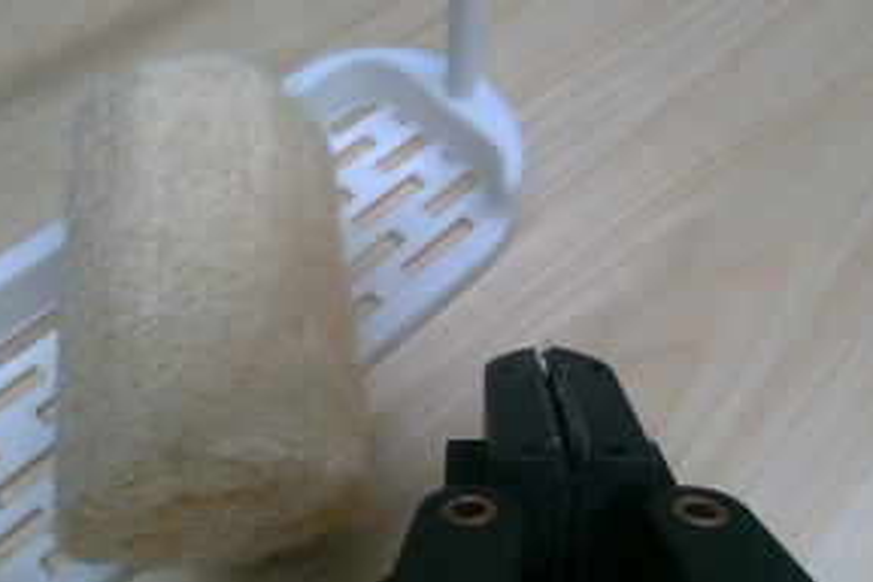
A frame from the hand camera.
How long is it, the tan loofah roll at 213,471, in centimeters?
8.6 centimeters.
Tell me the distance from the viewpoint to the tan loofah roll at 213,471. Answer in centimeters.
8.7 centimeters.
